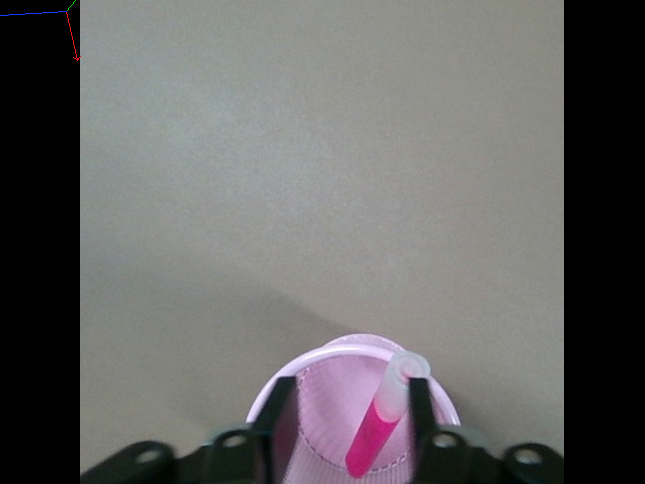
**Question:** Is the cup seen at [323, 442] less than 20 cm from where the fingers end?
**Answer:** Yep.

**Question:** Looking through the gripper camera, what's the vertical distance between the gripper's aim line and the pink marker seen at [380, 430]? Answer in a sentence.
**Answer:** For the arm to point straight at the pink marker seen at [380, 430], its up/down shift in the gripper's own frame is 1.4 cm down.

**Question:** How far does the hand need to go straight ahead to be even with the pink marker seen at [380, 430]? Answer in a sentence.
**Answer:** The gripper's remaining advance to be level with the pink marker seen at [380, 430] is 2.3 cm.

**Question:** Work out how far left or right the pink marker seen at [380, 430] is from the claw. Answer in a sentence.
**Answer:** Lining my fingers up with the pink marker seen at [380, 430] takes a sideways move of 1.0 cm to the right.

